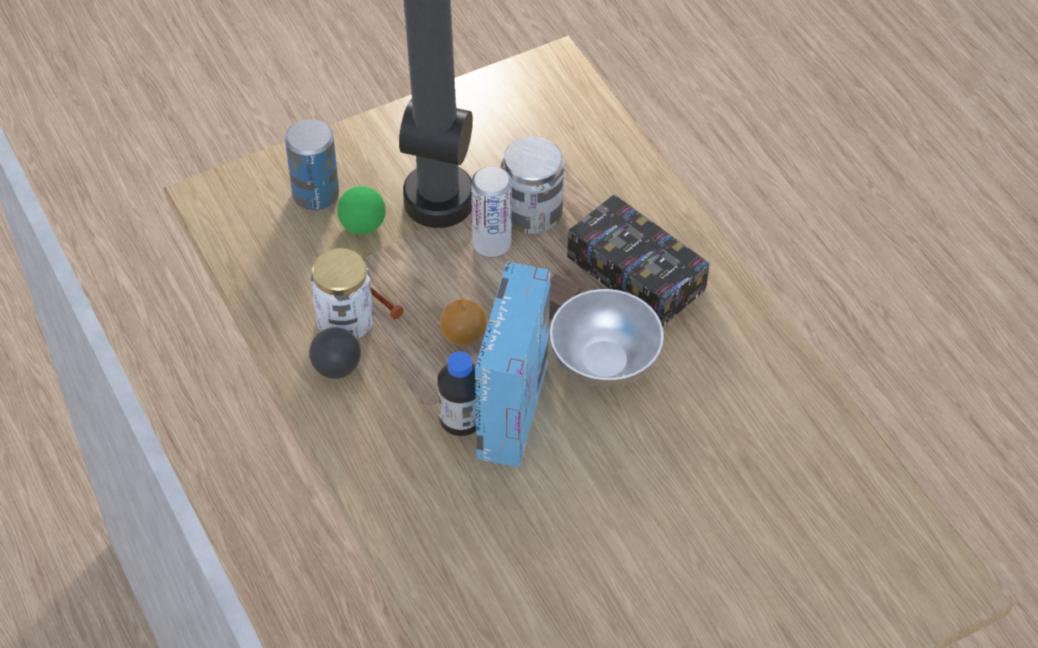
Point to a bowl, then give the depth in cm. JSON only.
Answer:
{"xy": [606, 338], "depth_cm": 249.5}

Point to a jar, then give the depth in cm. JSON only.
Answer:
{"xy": [342, 292], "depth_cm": 240.6}

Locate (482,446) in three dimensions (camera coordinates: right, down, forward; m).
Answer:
(-0.045, 0.153, 2.356)

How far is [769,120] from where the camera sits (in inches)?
152.42

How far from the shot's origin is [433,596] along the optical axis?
2265mm

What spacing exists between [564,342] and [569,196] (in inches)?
10.66

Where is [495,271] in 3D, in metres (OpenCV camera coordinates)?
(-0.032, -0.071, 2.566)

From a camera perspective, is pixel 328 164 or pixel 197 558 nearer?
pixel 197 558

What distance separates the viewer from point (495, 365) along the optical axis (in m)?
2.22

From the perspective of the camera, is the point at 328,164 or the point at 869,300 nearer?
the point at 328,164

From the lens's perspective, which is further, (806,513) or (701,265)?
(701,265)

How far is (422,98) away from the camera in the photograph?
2428 mm

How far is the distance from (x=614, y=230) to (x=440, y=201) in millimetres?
246

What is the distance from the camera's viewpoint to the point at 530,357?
2.28 metres

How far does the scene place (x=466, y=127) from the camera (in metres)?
2.51

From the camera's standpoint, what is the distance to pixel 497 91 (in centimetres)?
277.3

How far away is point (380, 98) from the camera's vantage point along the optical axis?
12.795 ft

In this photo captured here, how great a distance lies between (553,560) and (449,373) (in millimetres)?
262

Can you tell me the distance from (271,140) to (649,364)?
162.8 cm
